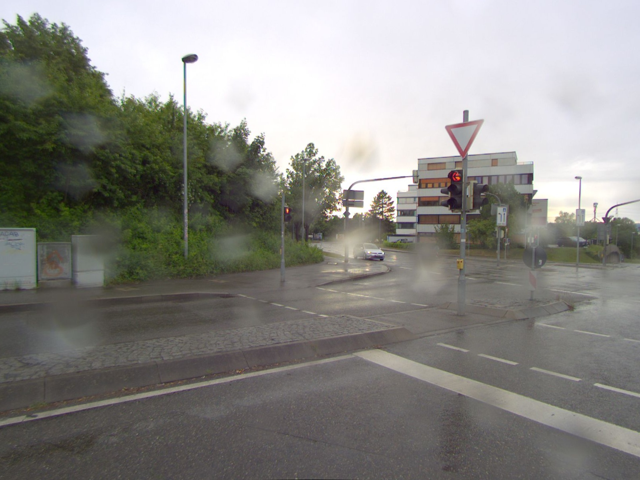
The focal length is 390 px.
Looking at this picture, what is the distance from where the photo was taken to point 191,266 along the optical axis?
1502 cm

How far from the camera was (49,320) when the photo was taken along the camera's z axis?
10530 mm

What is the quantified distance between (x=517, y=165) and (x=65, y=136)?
6747 centimetres

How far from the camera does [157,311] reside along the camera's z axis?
13.7 metres

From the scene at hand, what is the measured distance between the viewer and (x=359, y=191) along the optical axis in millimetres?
29835

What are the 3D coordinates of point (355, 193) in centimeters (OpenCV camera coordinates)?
(264, -337, 2978)

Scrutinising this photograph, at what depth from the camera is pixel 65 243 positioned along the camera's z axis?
35.4ft

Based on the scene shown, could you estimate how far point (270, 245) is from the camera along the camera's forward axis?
22.6 meters

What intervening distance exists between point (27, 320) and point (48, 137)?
591 centimetres

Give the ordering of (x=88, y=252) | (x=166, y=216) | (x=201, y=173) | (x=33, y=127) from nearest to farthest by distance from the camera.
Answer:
(x=88, y=252), (x=33, y=127), (x=166, y=216), (x=201, y=173)

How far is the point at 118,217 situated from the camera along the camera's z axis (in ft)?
47.0

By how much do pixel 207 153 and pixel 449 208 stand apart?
50.3 ft

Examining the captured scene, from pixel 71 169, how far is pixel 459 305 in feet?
44.6

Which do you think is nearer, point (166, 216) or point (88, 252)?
point (88, 252)

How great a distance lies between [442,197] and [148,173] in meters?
13.3

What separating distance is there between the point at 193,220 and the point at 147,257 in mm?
5181

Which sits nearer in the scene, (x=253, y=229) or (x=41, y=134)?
(x=41, y=134)

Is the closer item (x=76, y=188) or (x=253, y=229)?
(x=76, y=188)

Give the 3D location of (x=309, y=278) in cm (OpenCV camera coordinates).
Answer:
(-43, 142, 1510)

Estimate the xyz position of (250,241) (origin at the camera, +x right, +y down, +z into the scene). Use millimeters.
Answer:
(-3863, 73, 21757)

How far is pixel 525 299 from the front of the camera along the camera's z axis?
1024 cm

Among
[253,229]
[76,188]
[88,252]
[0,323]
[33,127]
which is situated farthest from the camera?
[253,229]

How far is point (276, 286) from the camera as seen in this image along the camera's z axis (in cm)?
1291
